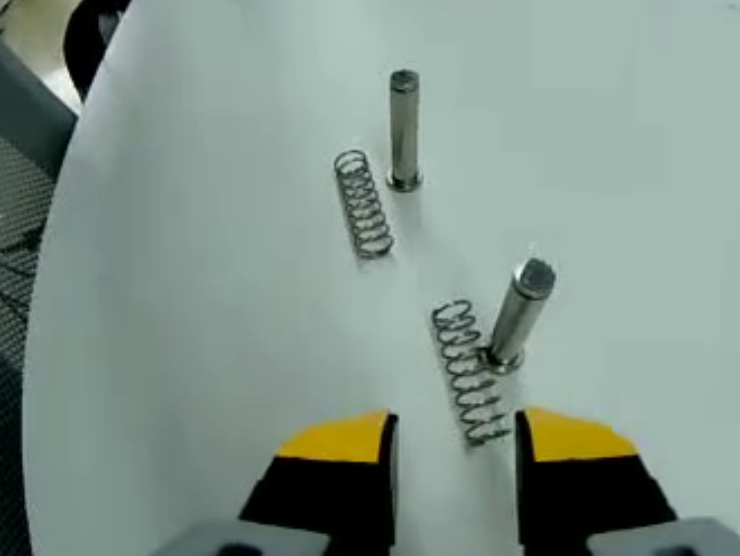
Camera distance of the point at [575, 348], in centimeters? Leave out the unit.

16.5

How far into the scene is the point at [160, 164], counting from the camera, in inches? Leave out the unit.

9.1

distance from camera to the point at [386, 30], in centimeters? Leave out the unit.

28.8

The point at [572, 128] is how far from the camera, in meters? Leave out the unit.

0.226

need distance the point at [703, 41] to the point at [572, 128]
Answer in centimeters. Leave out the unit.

19.9

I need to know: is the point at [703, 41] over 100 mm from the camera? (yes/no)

yes

